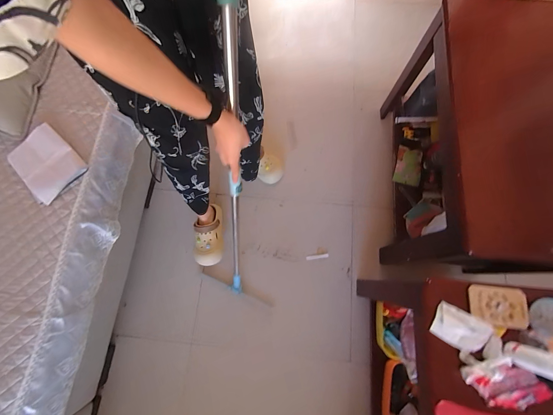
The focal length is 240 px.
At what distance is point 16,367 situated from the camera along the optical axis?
1.827 feet

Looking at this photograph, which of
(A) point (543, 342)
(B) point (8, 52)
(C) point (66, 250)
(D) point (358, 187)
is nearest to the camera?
(B) point (8, 52)

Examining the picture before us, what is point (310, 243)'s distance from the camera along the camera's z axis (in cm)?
101.7

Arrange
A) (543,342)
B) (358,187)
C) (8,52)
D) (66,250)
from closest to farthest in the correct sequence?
(8,52)
(543,342)
(66,250)
(358,187)

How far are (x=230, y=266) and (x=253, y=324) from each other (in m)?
0.244

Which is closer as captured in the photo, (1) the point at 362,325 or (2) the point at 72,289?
(2) the point at 72,289

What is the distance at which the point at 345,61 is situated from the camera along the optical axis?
127.8 cm

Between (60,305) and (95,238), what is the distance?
6.98 inches

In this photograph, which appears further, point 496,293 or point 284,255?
point 284,255

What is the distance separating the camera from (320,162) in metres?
1.124

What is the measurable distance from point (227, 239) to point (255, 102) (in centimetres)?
59.4

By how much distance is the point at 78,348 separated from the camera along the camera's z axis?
64.7cm

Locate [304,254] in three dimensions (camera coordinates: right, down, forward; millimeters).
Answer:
(117, 196, 1009)

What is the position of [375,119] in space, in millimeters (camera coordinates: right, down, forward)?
(471, -422, 1159)

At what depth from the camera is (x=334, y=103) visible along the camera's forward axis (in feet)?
4.043

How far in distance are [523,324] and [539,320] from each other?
0.080ft

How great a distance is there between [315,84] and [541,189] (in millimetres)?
1029

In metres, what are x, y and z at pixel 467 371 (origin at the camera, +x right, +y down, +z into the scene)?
(0.344, 0.294, 0.436)

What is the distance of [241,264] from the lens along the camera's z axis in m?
0.948

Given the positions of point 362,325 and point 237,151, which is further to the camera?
point 362,325

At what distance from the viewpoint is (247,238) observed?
1001 millimetres

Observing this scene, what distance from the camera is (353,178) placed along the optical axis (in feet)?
3.534

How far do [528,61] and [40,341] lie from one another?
169.1 centimetres
